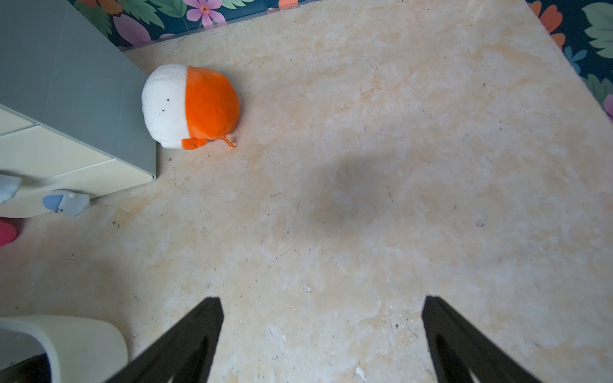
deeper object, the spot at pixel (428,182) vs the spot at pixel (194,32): spot at pixel (194,32)
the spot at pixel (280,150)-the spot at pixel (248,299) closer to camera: spot at pixel (248,299)
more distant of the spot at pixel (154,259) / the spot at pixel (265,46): spot at pixel (265,46)
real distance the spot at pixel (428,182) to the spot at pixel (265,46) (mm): 278
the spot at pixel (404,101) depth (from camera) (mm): 259
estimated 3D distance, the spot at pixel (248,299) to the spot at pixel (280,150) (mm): 153
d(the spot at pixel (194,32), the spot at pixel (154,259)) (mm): 321
